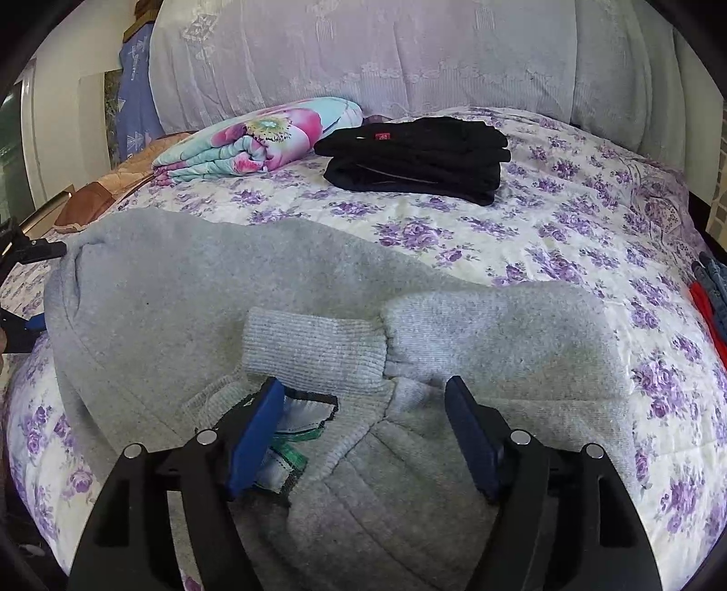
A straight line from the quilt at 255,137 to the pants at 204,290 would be 383 millimeters long.
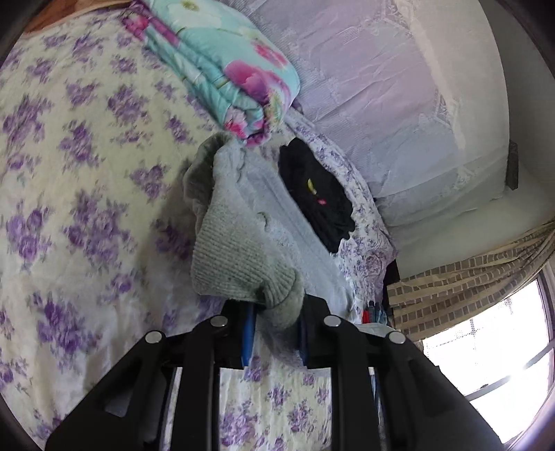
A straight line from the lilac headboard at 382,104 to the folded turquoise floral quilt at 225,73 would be 615 millimeters long.
